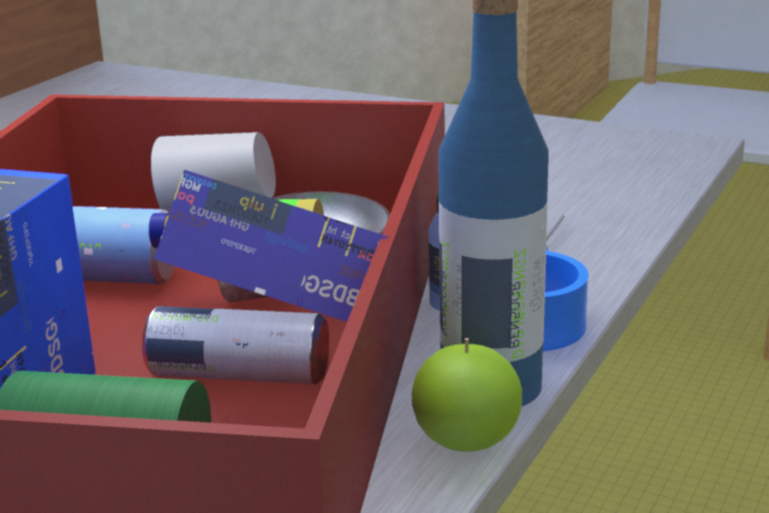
Of the cup seen at x=214, y=161 and the box seen at x=267, y=246, which one is farther from the camera?
Answer:
the cup
Work out how far the box seen at x=267, y=246 is from the cup seen at x=214, y=161.
Answer:
~28.7 centimetres
How far is the bottle seen at x=494, y=207 from where the picture was taken?
Answer:
~82.5 centimetres
Which of point x=362, y=225 and the can seen at x=236, y=345 is the camera farther from?
Answer:
point x=362, y=225
